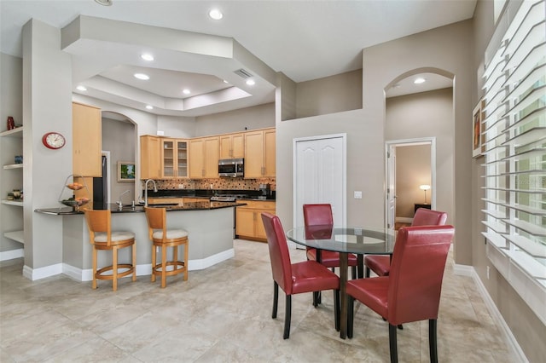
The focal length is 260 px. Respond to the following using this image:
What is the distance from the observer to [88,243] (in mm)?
3189

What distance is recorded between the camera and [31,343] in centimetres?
195

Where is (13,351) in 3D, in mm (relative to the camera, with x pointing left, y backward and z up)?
(1882, -1861, -1233)

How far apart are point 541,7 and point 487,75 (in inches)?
44.8

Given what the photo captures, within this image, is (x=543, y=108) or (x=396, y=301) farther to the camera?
(x=396, y=301)

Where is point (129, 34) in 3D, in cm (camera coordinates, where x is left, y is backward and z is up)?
(182, -326, 187)

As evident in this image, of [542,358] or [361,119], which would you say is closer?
[542,358]

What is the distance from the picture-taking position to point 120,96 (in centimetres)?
538

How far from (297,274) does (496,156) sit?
209 centimetres

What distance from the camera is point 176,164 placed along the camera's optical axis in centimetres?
670

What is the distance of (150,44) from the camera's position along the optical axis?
3.32 metres

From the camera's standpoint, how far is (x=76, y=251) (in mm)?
3285

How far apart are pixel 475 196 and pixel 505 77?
155 cm

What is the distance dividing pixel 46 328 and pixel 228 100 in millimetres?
4794

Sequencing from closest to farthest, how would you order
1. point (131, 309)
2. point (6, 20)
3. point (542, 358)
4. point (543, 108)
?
point (543, 108) < point (542, 358) < point (131, 309) < point (6, 20)

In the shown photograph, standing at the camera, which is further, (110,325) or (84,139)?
(84,139)

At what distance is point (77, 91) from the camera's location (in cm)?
509

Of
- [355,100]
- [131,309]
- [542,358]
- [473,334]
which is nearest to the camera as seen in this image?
[542,358]

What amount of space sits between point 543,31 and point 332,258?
2162 millimetres

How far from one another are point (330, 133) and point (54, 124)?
3.94 metres

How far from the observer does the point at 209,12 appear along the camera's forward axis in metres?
3.09

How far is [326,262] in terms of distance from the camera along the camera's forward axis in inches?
101

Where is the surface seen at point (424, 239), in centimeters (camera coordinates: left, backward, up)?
(-88, -150, -34)
